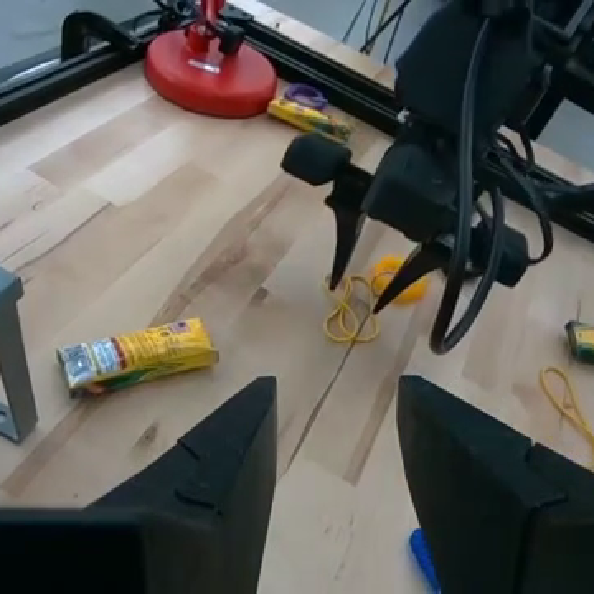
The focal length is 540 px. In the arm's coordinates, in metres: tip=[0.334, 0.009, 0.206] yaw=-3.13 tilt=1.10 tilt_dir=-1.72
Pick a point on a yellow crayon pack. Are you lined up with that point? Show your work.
Yellow crayon pack: at (117, 362)
Spot straight below the gripper: below the image
Error right in the image: about -0.064 m
Error up in the image: about 0.131 m
Image right, in the arm's axes = (cos(yaw), sin(yaw)) = (cos(-3.13), sin(-3.13)) = (-1.000, -0.012)
Image up, in the arm's axes = (-sin(yaw), cos(yaw)) = (0.012, -1.000)
Move = error right * image right + error up * image up = -0.064 * (-1.000, -0.012) + 0.131 * (0.012, -1.000) = (0.066, -0.130) m
New position = tip + move = (0.334, 0.009) + (0.066, -0.130) = (0.400, -0.121) m
Distance to move = sqrt(0.066^2 + (-0.130)^2) = 0.146 m
Lined up (within 0.02 m)? 0.146 >= 0.02, so no
